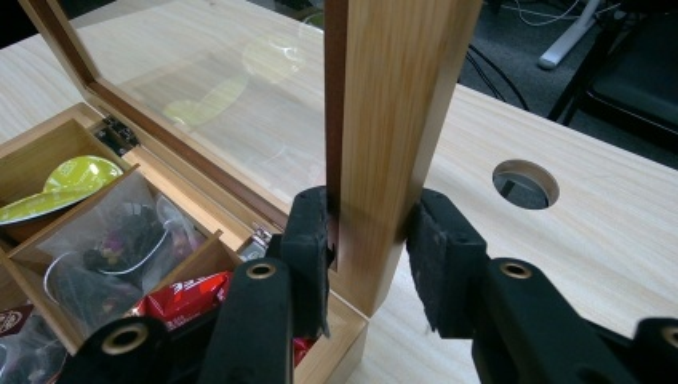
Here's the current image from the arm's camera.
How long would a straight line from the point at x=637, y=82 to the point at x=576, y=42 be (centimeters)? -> About 100.8 centimeters
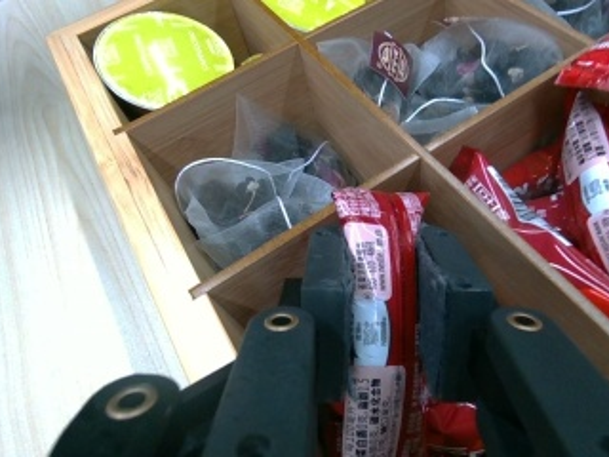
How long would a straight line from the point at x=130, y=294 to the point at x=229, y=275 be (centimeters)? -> About 11.2 centimeters
